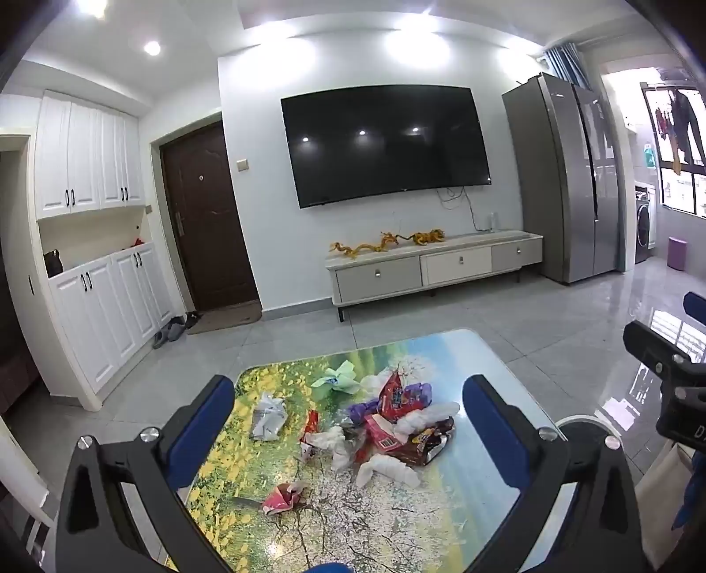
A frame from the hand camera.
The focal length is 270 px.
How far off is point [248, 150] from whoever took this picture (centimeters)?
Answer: Around 176.6 cm.
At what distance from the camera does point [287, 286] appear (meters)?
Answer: Around 2.139 m.
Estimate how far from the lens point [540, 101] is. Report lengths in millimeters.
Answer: Around 1279 mm.
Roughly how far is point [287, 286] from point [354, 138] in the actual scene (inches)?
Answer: Around 49.8 in.
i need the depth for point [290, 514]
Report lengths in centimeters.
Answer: Around 26.3 cm.
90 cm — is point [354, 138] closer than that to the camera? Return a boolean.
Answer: False
